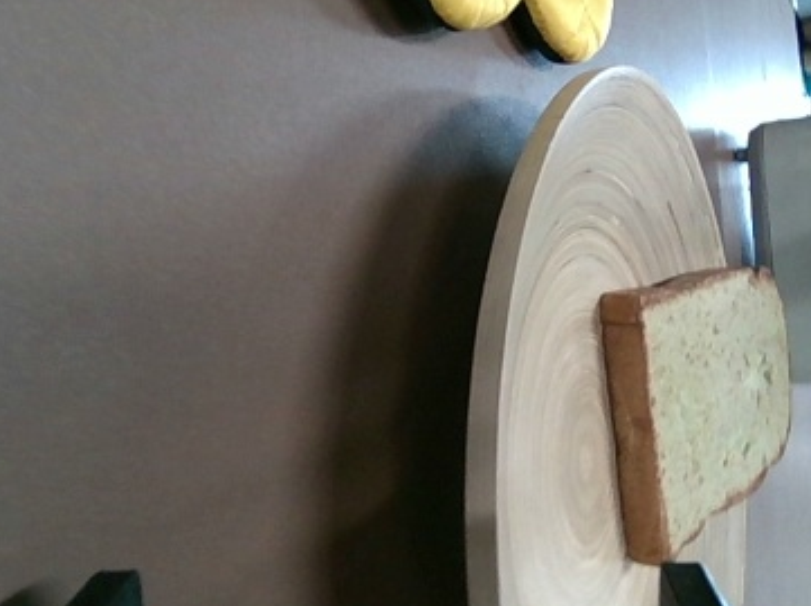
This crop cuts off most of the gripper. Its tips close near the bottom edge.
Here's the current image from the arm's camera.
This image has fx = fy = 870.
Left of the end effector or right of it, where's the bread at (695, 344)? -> Right
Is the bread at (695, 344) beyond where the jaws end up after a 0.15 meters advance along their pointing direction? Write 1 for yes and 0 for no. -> 1
